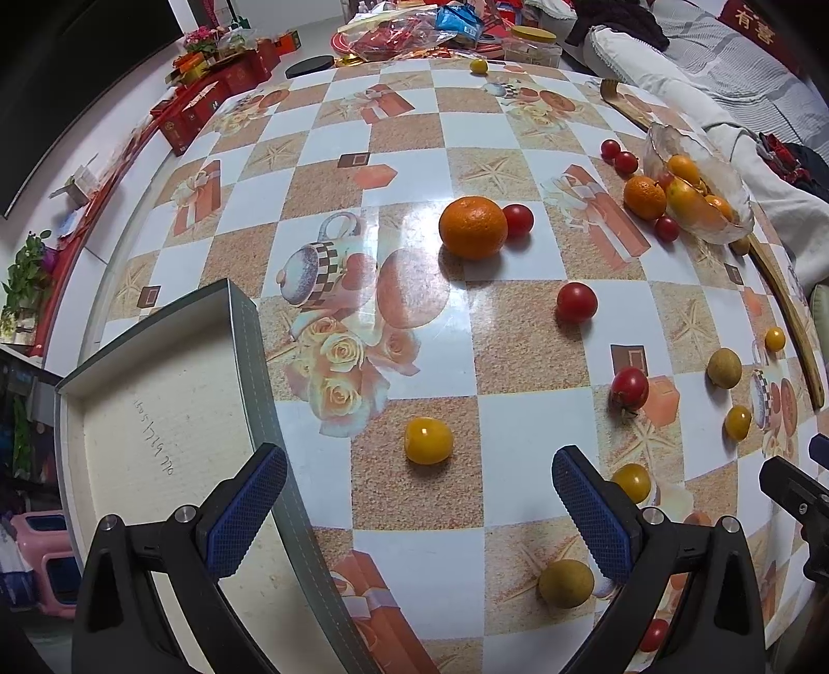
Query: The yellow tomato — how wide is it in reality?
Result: 2.2 cm
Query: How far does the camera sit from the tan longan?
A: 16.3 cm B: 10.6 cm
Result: B
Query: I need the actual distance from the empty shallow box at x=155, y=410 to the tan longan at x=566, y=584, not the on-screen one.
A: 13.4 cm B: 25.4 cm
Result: B
